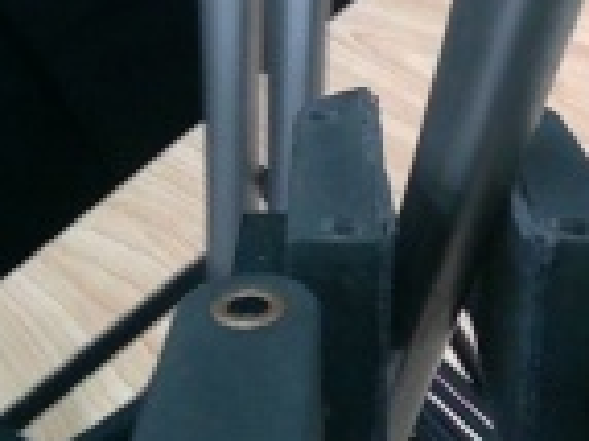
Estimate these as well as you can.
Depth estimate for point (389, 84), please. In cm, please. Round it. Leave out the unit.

45

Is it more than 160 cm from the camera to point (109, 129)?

No

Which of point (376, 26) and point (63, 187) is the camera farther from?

point (63, 187)

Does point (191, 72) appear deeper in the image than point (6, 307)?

Yes

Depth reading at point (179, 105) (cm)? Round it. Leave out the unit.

128

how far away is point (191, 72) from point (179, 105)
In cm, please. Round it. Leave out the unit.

5

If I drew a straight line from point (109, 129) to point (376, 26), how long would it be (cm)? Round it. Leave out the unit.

81

